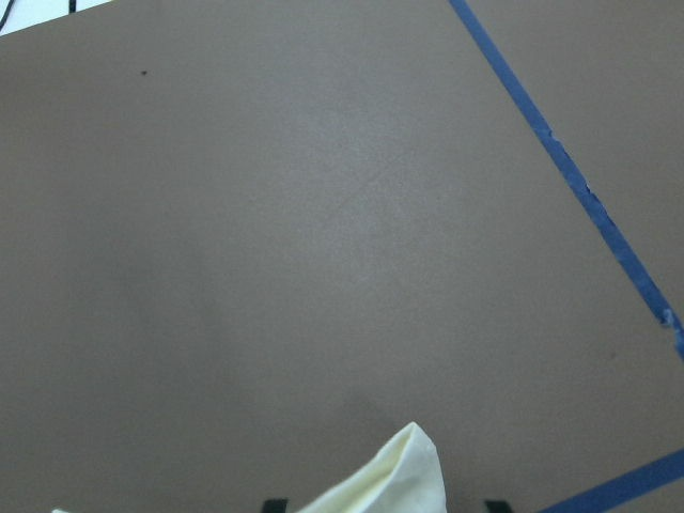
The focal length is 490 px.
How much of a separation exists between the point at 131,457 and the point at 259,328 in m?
0.083

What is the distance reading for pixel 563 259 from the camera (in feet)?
0.849

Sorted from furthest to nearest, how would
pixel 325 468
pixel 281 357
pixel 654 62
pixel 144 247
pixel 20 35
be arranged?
pixel 20 35
pixel 654 62
pixel 144 247
pixel 281 357
pixel 325 468

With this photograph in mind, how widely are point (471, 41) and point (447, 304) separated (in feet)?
0.597

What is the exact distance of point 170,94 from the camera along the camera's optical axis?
0.320 m

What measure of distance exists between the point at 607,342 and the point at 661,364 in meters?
0.025

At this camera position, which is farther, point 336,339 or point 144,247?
point 144,247

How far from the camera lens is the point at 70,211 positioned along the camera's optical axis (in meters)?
0.289

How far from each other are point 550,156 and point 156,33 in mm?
273

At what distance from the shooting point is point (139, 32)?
34.4 centimetres

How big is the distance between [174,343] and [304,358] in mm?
67

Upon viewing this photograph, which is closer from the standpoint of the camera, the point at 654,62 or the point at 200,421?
the point at 200,421

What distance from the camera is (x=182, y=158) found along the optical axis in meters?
0.299

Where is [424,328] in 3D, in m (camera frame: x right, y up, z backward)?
(0.041, -0.037, -0.248)

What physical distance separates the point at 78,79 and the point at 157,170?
99 millimetres

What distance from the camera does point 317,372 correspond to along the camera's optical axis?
24.3 centimetres

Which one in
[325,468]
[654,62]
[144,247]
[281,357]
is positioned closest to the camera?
[325,468]

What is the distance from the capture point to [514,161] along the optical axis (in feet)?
0.932

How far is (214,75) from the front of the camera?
1.064ft

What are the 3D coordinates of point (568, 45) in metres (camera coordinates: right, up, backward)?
(0.144, 0.134, -0.316)

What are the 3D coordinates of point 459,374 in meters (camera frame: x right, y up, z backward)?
(0.056, -0.058, -0.238)

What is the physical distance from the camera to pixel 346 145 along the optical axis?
295mm

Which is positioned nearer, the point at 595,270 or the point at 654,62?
the point at 595,270
